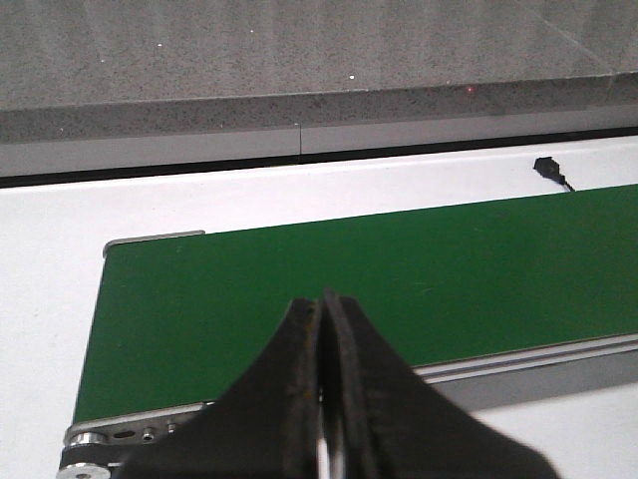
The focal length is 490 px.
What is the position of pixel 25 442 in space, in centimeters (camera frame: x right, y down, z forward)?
(-20.7, 15.8, 34.5)

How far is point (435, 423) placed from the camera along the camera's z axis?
67 millimetres

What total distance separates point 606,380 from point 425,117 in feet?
1.084

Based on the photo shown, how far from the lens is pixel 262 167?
0.600 m

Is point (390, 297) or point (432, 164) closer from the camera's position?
point (390, 297)

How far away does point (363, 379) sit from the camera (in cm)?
8.0

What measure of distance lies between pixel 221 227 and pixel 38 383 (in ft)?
0.699

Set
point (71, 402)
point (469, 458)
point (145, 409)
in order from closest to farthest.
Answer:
point (469, 458)
point (145, 409)
point (71, 402)

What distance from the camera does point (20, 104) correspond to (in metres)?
0.512

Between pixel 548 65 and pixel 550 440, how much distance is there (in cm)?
43.6

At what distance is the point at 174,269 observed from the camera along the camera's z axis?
0.378 meters

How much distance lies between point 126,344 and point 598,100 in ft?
1.934

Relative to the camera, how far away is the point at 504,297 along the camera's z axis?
0.360 meters

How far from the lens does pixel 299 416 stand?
0.222 feet

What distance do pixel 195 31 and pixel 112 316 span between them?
1.187ft

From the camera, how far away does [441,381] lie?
33.0 cm

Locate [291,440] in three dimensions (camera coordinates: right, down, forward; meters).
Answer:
(-0.004, 0.028, 0.061)

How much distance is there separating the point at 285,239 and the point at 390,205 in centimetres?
18.1

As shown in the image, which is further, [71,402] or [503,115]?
[503,115]

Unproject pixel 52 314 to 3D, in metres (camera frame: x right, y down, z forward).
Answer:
(-0.231, 0.084, 0.427)

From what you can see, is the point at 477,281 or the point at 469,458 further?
the point at 477,281

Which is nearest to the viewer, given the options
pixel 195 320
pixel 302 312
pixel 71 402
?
pixel 302 312

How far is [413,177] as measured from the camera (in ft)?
1.918
